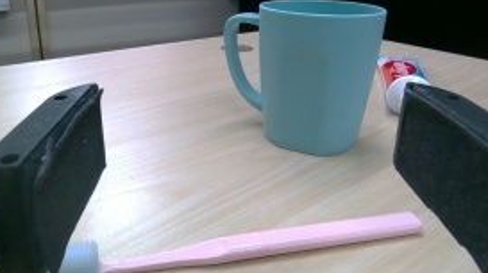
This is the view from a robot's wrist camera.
Q: A tray lid slides in from the camera's right side. Which is hidden first: the cup at <319, 75> or the toothbrush at <235, 247>?
A: the cup
Q: Suppose a robot must pull the cup at <319, 75>, not push it, so it ends up further off-centre in the image. Which side of the cup at <319, 75> should the gripper hold, left or right?
A: right
